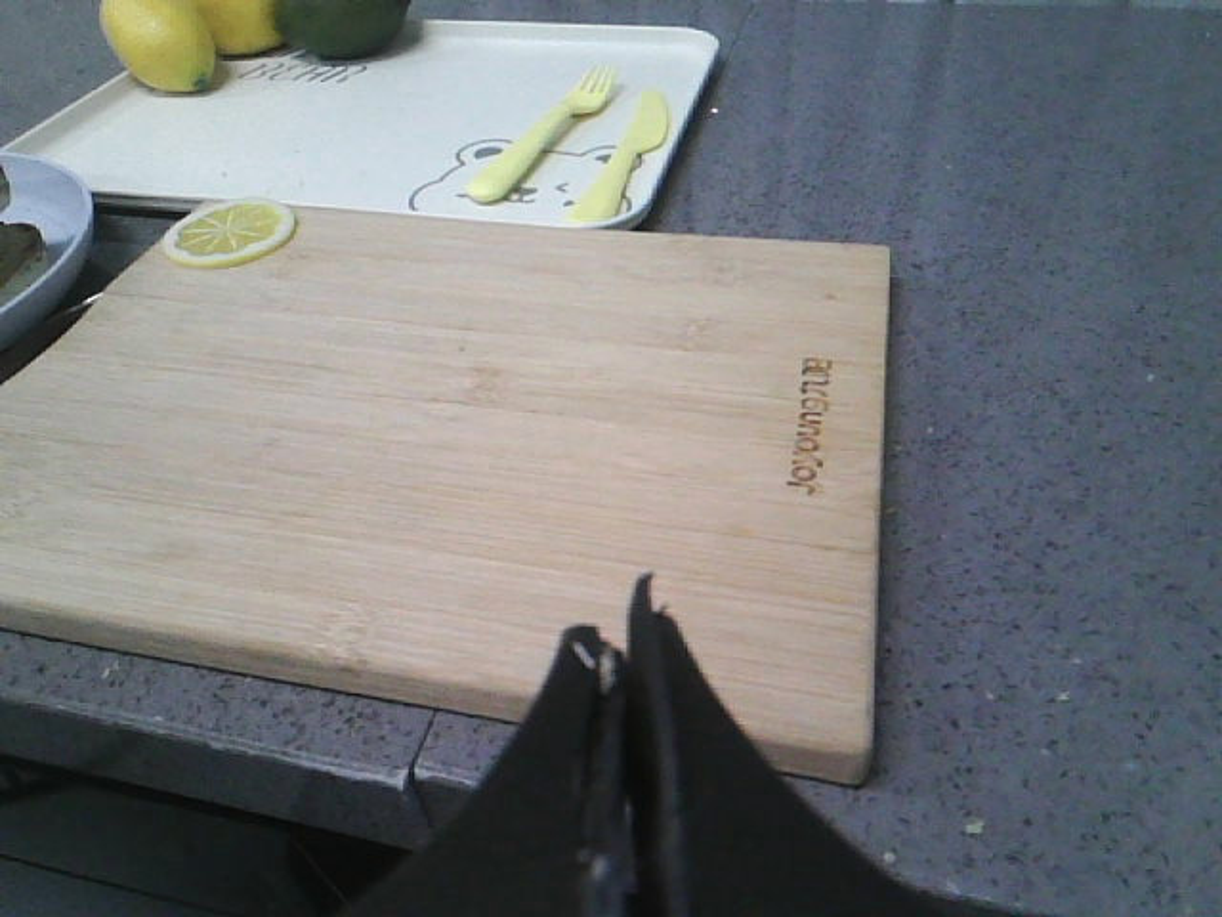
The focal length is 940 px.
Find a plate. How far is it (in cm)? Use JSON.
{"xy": [388, 134], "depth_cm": 54.8}
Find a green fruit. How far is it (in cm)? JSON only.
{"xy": [371, 33], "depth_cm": 62.4}
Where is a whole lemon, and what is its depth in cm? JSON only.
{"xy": [159, 39], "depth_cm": 58.1}
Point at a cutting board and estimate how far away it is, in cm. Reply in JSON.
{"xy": [363, 459], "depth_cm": 31.6}
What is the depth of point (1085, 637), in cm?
26.7
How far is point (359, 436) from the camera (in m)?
0.325
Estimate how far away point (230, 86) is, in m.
0.615
